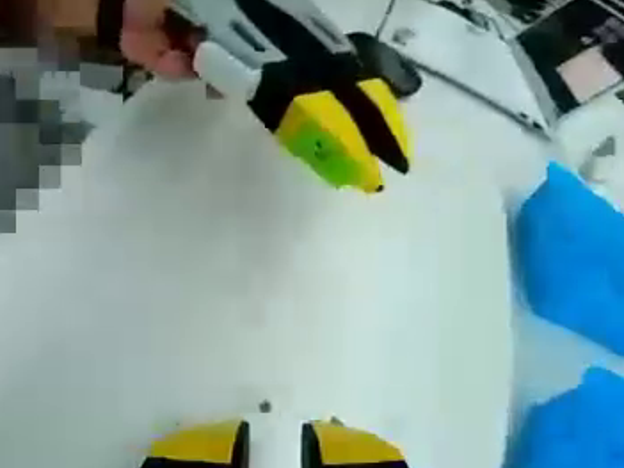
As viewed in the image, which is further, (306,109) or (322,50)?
(322,50)

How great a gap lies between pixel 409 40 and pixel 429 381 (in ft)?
1.359

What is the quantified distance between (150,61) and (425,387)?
0.229 meters

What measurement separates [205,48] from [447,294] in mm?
190

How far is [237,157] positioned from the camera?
0.239 metres

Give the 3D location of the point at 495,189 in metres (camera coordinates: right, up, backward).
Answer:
(0.163, 0.040, -0.304)

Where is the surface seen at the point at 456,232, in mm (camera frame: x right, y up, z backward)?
(103, 2, -255)

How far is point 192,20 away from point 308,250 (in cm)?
13.5

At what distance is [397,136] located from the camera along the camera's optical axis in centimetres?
16.6

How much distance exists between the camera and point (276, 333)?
177mm

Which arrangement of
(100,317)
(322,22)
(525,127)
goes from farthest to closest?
(525,127), (322,22), (100,317)

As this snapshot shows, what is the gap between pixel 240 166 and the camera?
235mm

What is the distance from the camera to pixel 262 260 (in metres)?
0.199

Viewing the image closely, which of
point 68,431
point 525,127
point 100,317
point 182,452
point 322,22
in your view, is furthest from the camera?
point 525,127

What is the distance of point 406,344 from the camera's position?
0.192 m

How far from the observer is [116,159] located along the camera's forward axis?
0.694 feet

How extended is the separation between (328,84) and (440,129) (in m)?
0.200

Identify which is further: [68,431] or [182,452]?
[68,431]

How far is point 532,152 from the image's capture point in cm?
37.9

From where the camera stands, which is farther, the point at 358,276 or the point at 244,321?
the point at 358,276

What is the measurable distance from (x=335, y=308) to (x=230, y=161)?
0.115 metres

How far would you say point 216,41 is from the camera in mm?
141

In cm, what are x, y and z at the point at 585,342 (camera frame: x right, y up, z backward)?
(22.4, -8.4, -23.4)
